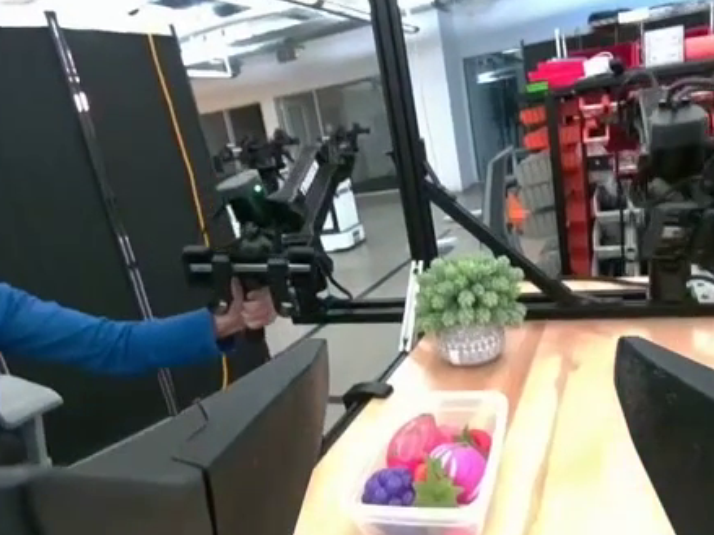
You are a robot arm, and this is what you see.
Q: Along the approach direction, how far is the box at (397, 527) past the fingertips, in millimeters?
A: 199 millimeters
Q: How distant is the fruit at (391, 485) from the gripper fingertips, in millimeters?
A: 340 millimeters
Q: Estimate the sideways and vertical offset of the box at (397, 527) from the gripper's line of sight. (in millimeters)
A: 28 millimeters left / 257 millimeters down
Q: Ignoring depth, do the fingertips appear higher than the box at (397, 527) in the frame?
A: yes
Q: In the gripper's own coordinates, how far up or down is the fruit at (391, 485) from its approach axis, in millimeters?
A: 247 millimeters down
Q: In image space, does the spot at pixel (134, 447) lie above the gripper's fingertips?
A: no
